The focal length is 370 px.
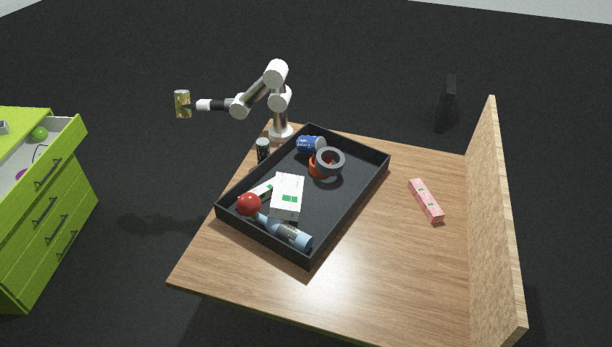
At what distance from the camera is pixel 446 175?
5.045 feet

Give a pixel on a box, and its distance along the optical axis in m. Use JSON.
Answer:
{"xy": [286, 196], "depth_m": 1.268}

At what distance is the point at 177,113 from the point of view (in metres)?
1.67

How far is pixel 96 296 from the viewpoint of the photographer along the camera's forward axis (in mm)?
1863

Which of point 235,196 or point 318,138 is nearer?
point 235,196

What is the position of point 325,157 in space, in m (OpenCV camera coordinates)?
(0.080, -0.063, 1.511)

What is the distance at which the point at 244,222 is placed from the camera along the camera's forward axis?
4.075ft

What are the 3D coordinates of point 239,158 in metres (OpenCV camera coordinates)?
(-0.470, -0.105, 2.656)

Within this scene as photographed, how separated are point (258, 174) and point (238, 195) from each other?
119 mm

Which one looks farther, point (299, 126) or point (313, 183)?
point (299, 126)

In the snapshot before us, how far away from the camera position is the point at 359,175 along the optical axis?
152.1cm

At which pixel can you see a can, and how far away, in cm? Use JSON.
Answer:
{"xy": [263, 149], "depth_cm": 145.7}

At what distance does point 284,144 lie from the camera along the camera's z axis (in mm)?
1548

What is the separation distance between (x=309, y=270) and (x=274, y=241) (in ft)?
0.47

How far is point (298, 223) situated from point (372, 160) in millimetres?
456

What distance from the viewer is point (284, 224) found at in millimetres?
1249

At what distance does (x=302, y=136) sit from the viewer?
5.074 feet

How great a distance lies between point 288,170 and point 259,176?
0.13m
